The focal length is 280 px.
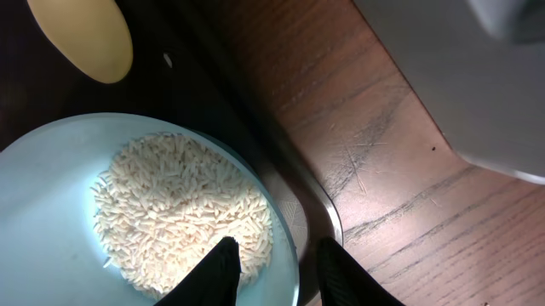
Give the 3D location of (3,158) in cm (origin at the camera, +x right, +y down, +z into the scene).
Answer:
(-8.8, 0.2, 8.9)

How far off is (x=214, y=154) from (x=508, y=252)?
0.161m

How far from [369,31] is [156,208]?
0.410 ft

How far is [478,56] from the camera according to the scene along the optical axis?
77mm

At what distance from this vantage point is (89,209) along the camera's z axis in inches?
5.13

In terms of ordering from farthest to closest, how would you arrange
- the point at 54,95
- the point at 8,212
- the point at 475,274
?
the point at 475,274, the point at 54,95, the point at 8,212

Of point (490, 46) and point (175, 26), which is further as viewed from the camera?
point (175, 26)

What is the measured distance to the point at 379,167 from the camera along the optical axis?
0.443ft

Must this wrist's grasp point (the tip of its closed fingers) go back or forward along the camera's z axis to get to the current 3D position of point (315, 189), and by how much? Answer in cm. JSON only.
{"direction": "forward", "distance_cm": 3.9}

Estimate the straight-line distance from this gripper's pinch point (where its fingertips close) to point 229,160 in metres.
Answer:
0.041

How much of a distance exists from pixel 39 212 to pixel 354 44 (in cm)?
15.1

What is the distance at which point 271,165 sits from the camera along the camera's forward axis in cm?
13.4

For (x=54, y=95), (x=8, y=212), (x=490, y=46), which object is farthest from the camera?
(x=54, y=95)

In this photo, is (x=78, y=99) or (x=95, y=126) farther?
(x=78, y=99)

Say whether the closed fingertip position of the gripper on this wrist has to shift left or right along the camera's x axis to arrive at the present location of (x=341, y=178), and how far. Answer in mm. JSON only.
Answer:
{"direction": "right", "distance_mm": 34}

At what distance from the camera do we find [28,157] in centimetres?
9.6

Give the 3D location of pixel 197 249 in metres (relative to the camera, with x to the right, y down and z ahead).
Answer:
(-0.038, 0.047, 0.135)

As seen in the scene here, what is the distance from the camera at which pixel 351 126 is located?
0.130m

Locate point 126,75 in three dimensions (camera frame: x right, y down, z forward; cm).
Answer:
(-6.5, -3.4, 12.0)

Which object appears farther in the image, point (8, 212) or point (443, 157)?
point (443, 157)

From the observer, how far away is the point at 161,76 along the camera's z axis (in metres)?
0.125

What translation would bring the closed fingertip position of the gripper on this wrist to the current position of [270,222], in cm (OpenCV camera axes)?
(-0.1, -0.1, 3.5)

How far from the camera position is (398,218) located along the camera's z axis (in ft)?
0.464

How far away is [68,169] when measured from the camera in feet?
0.376

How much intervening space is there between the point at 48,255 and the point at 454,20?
0.568 ft

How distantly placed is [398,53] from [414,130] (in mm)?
37

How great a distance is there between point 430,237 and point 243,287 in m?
0.100
